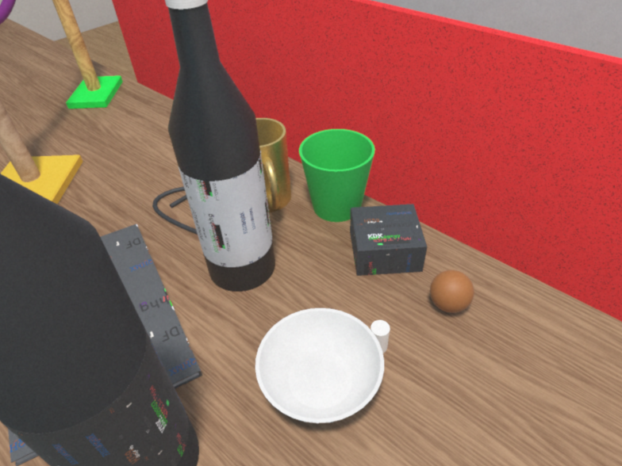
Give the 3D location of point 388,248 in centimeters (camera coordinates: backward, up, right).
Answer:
(-48.9, -1.6, 8.1)

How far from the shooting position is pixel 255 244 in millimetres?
470

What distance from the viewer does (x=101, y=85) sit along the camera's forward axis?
85.3 cm

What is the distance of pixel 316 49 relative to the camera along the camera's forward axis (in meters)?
0.991

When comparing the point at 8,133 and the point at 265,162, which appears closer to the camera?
the point at 265,162

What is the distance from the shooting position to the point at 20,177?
2.110ft

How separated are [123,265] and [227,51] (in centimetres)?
84.0

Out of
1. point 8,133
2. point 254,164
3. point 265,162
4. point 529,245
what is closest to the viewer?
point 254,164

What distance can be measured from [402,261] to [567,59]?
16.84 inches

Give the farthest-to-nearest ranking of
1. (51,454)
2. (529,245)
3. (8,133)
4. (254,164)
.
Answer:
(529,245), (8,133), (254,164), (51,454)

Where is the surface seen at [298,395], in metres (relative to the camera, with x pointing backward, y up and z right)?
(-0.413, -0.144, -0.011)

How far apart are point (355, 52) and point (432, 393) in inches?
28.18

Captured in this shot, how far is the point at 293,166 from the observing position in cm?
67.1

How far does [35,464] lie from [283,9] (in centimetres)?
91.7

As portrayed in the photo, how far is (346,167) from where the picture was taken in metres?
0.599

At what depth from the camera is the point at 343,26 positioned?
0.911 metres

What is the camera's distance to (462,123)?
2.788 ft

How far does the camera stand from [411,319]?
47.2cm

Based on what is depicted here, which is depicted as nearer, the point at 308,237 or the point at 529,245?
the point at 308,237

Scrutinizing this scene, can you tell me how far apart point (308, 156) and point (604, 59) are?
17.37 inches

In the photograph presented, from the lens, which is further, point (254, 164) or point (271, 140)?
point (271, 140)

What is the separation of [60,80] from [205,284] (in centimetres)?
64.5

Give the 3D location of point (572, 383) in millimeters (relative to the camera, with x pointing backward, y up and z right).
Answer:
(-416, -134, 233)
